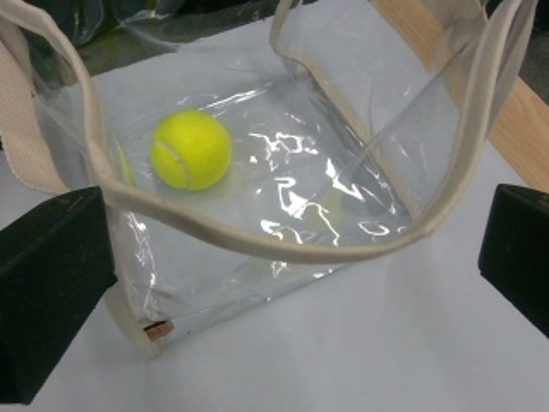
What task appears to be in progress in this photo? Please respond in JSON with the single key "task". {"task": "placing an object into a container or taking it out"}
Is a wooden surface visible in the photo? Yes, a light wooden surface is visible towards the right side.
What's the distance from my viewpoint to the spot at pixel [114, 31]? roughly 42.4 cm
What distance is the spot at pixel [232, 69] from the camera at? roughly 39.9 cm
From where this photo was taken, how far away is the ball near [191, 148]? roughly 29.6 cm
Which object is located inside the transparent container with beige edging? A yellow-green tennis ball is inside the transparent container.
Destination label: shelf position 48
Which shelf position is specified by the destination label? The destination label specifies shelf position 48.
